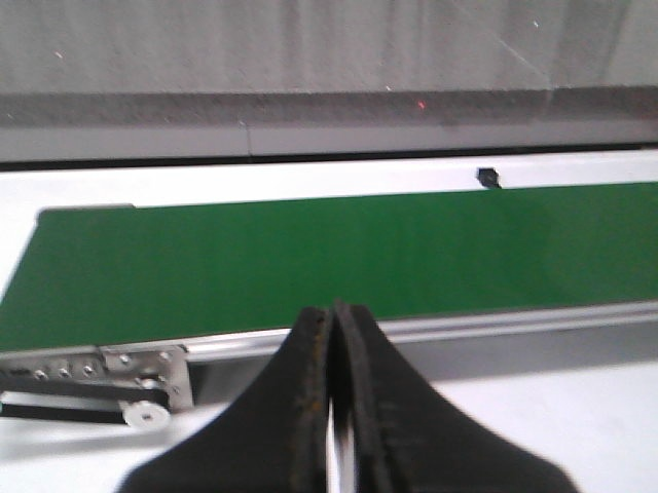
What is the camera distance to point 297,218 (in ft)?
1.441

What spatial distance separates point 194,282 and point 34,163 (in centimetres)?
36.8

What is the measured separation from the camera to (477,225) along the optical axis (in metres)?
0.440

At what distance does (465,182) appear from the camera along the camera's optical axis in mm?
626

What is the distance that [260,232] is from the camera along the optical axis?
42.2 centimetres

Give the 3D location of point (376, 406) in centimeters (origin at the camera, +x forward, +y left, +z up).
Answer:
(7.5, -0.7, -2.7)

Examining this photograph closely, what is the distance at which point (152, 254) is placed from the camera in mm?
395

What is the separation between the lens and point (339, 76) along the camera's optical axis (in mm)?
599

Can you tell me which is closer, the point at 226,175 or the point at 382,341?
the point at 382,341

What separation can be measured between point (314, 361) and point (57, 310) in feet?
1.038

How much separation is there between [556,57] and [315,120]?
313mm

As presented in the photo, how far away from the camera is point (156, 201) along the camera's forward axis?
0.570m

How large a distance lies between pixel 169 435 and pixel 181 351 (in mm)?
68

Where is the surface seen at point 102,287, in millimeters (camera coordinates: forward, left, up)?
(367, 164, -46)

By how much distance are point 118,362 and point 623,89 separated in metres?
0.647

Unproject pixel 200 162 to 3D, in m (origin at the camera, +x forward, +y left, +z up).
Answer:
(0.639, 0.163, 0.077)

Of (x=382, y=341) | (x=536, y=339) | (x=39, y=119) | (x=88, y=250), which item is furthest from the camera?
(x=39, y=119)

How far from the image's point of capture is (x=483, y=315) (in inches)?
14.24

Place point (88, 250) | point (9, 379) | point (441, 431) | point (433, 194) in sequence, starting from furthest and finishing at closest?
point (433, 194) → point (88, 250) → point (9, 379) → point (441, 431)

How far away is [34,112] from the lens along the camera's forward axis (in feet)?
1.864

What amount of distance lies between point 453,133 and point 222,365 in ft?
1.386

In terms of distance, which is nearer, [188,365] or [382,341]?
[382,341]

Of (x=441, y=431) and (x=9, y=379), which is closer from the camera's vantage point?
(x=441, y=431)
